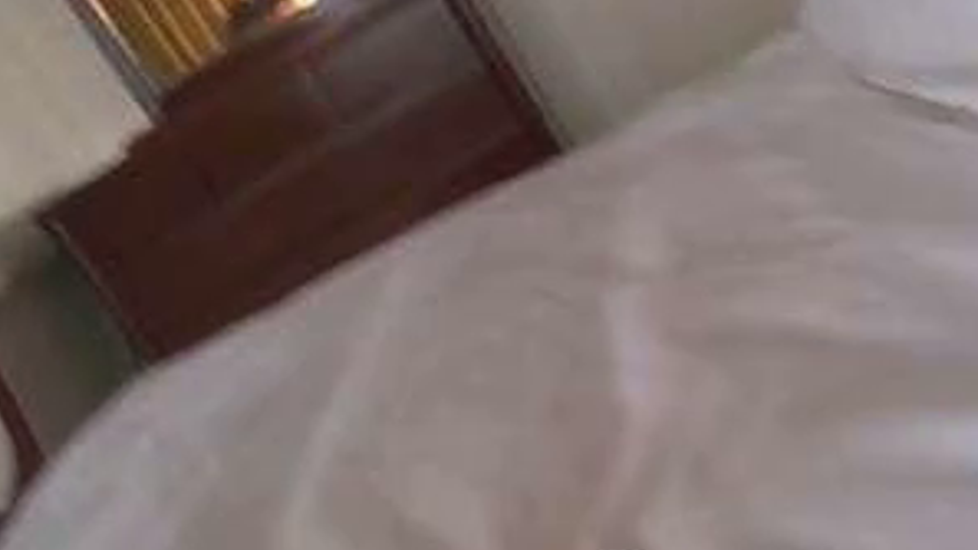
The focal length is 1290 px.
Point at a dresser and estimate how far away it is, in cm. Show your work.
Location: (350, 123)
Endpoints: (82, 263), (500, 46)
Apparent size = sqrt((500 - 82)^2 + (263 - 46)^2) = 471 px
Actual size: about 115.5 cm
Distance = focal length * actual size / apparent size = 1290 * 115.5 / 471 = 316.3 cm
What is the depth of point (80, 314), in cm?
329.4
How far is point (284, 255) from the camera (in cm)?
315.2
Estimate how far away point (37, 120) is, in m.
3.483
